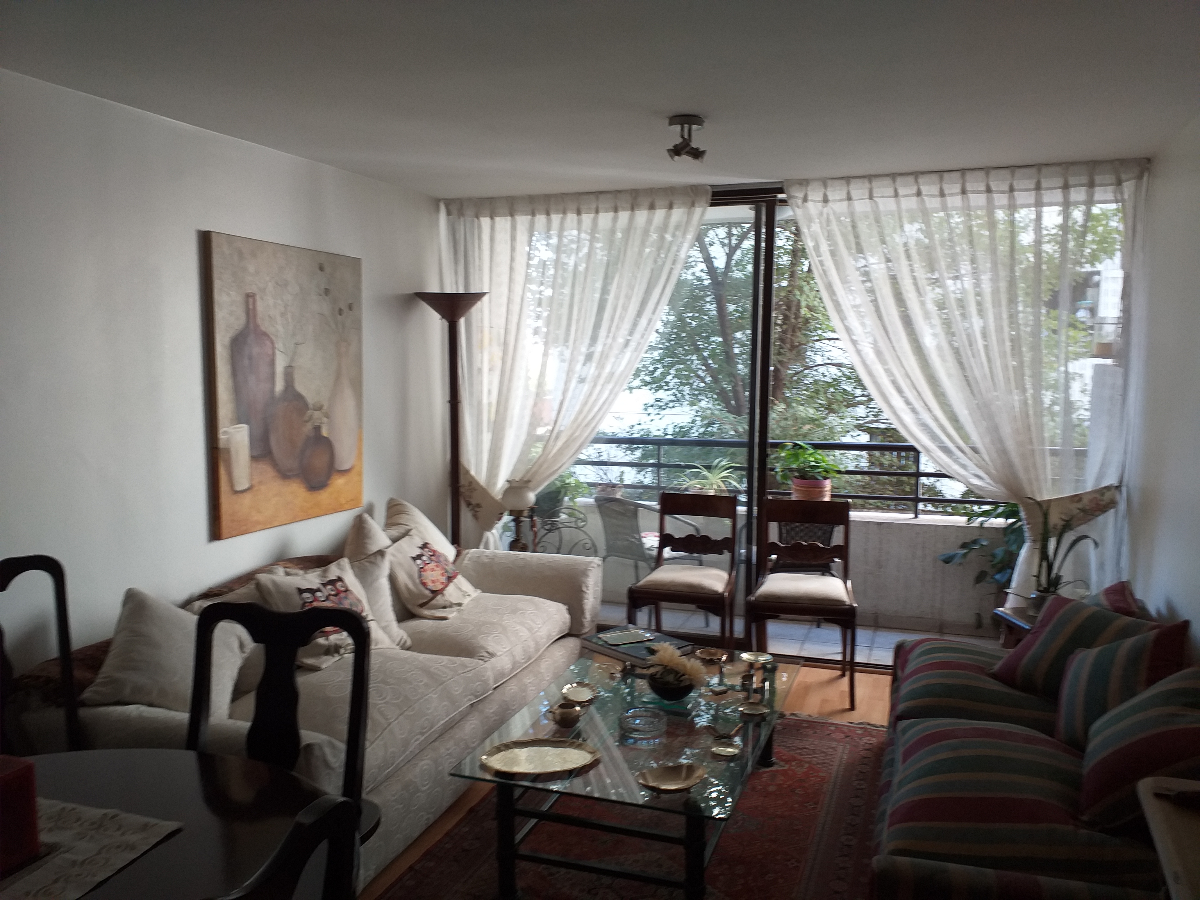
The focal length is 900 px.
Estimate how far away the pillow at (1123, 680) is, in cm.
252.2
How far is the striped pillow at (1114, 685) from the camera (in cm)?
252.2
